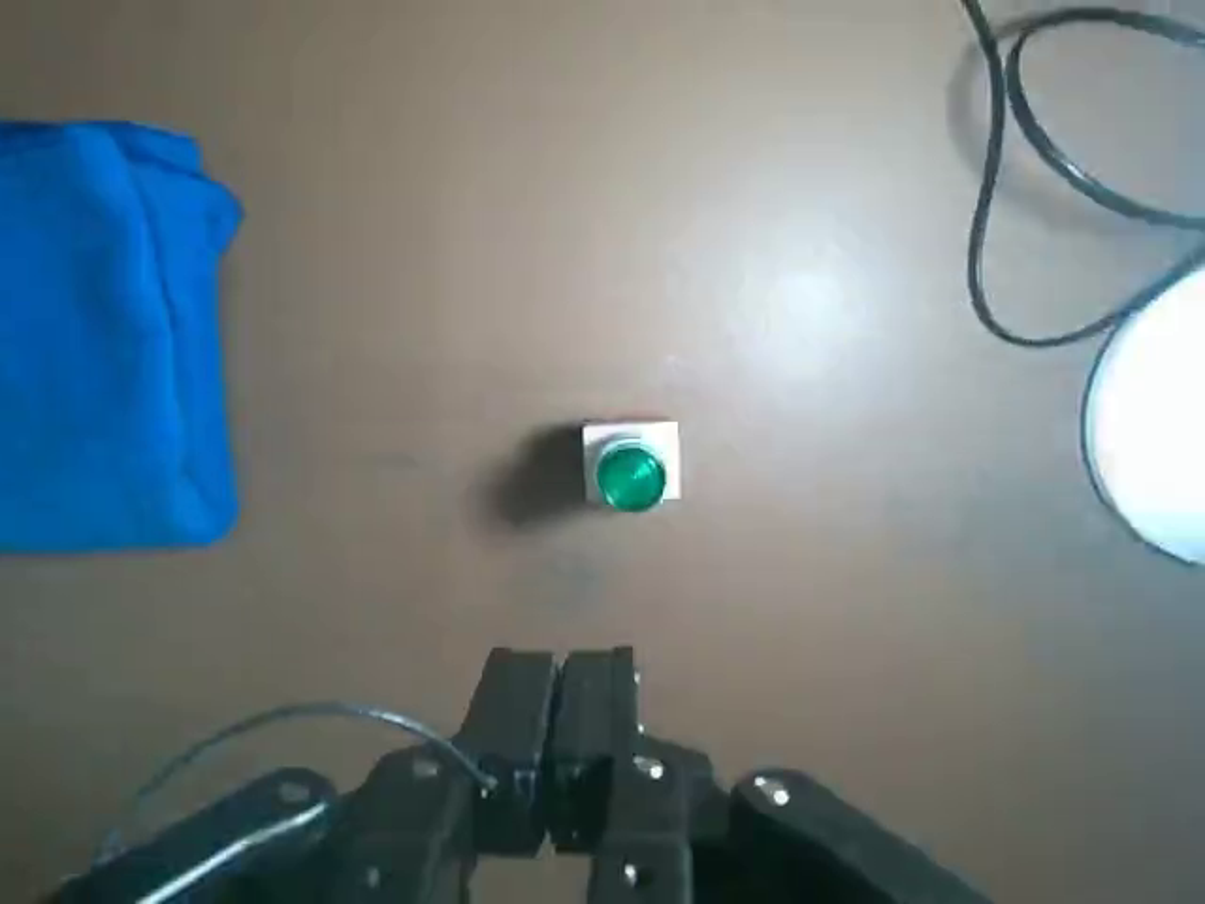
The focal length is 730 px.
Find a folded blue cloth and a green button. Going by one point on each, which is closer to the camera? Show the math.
Folded blue cloth: pixel (102, 341), depth ≈ 29.4 cm
Green button: pixel (629, 473), depth ≈ 25.0 cm
Depths: 25.0 < 29.4
Answer: green button
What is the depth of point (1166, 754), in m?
0.35
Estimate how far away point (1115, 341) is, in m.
0.31
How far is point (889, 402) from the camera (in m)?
0.32
